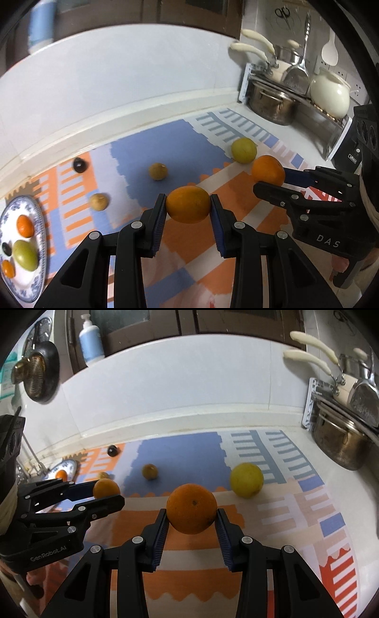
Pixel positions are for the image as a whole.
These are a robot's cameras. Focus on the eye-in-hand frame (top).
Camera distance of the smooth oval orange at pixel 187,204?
approx. 0.099 metres
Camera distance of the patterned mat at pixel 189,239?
approx. 0.161 metres
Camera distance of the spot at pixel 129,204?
approx. 0.189 metres
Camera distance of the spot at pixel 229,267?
approx. 0.134 metres
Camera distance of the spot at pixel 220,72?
approx. 0.391 metres
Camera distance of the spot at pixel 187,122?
approx. 0.355 metres
